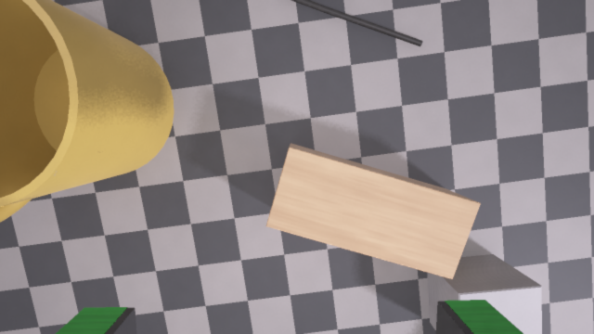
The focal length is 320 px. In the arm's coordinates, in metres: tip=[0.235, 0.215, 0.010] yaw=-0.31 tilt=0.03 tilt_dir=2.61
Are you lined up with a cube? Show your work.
Cube: at (493, 288)
Going straight down, the gripper lands at: (292, 223)
Offset right in the image ~ 0.106 m
Offset up in the image ~ -0.024 m
Image right, in the arm's axes = (cos(yaw), sin(yaw)) = (cos(-0.31), sin(-0.31)) = (0.952, -0.305)
Image up, in the arm's axes = (-sin(yaw), cos(yaw)) = (0.305, 0.952)
Move = offset right * image right + offset up * image up = 0.106 * (0.952, -0.305) + (-0.024) * (0.305, 0.952) = (0.094, -0.055) m
New position = tip + move = (0.235, 0.215) + (0.094, -0.055) = (0.329, 0.160) m
Distance to move = sqrt(0.094**2 + (-0.055)**2) = 0.109 m
Lined up (within 0.02 m)? 0.109 >= 0.02, so no
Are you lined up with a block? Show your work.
Block: at (371, 211)
Going straight down, the gripper lands at: (292, 223)
Offset right in the image ~ 0.042 m
Offset up in the image ~ 0.018 m
Image right, in the arm's axes = (cos(yaw), sin(yaw)) = (cos(-0.31), sin(-0.31)) = (0.952, -0.305)
Image up, in the arm's axes = (-sin(yaw), cos(yaw)) = (0.305, 0.952)
Move = offset right * image right + offset up * image up = 0.042 * (0.952, -0.305) + 0.018 * (0.305, 0.952) = (0.045, 0.004) m
New position = tip + move = (0.235, 0.215) + (0.045, 0.004) = (0.280, 0.219) m
Distance to move = sqrt(0.045**2 + 0.004**2) = 0.045 m
Lined up (within 0.02 m)? 0.045 >= 0.02, so no
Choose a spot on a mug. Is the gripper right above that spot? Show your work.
Mug: at (100, 109)
Going straight down, the gripper lands at: (292, 223)
Offset right in the image ~ -0.073 m
Offset up in the image ~ 0.069 m
Image right, in the arm's axes = (cos(yaw), sin(yaw)) = (cos(-0.31), sin(-0.31)) = (0.952, -0.305)
Image up, in the arm's axes = (-sin(yaw), cos(yaw)) = (0.305, 0.952)
Move = offset right * image right + offset up * image up = -0.073 * (0.952, -0.305) + 0.069 * (0.305, 0.952) = (-0.048, 0.088) m
New position = tip + move = (0.235, 0.215) + (-0.048, 0.088) = (0.187, 0.303) m
Distance to move = sqrt((-0.048)**2 + 0.088**2) = 0.100 m
Lined up (within 0.02 m)? 0.100 >= 0.02, so no
